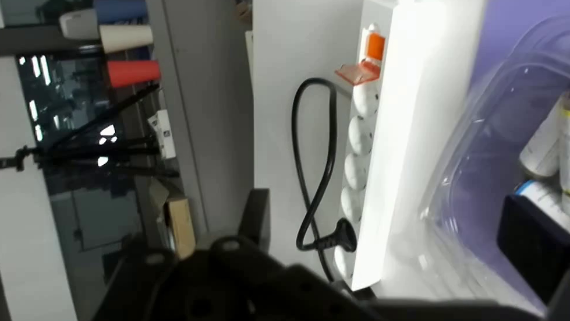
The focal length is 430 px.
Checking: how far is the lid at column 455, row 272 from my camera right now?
Estimated at 0.396 meters.
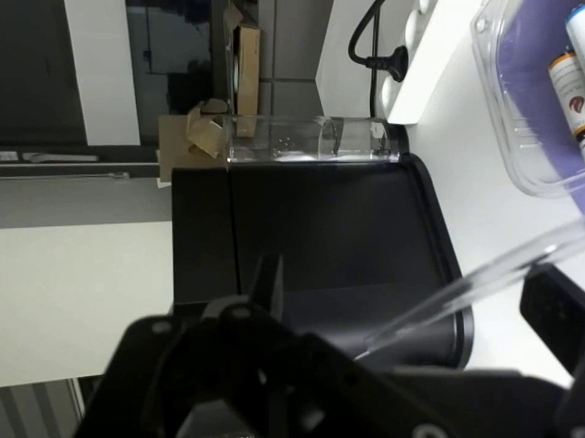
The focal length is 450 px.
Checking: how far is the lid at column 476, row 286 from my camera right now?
Estimated at 0.426 meters.
